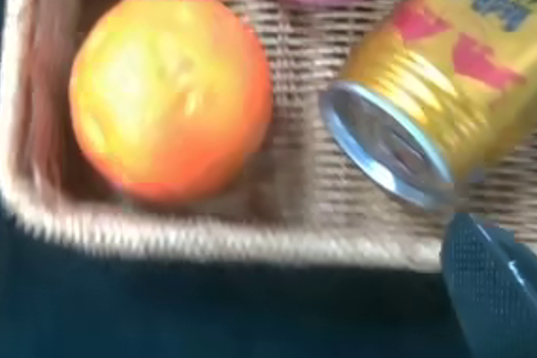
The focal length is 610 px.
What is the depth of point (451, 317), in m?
0.252
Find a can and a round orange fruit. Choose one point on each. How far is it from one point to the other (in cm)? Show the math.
Can: at (449, 87), depth ≈ 18.8 cm
Round orange fruit: at (172, 68), depth ≈ 18.5 cm
Gap in the image plane ≈ 8.6 cm
Depth gap = 18.8 − 18.5 = 0.3 cm
Distance = √(gap in the image plane² + depth gap²) = √(8.6² + 0.3²) = 8.6 cm
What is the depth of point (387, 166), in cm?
22.4
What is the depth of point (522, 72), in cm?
19.1
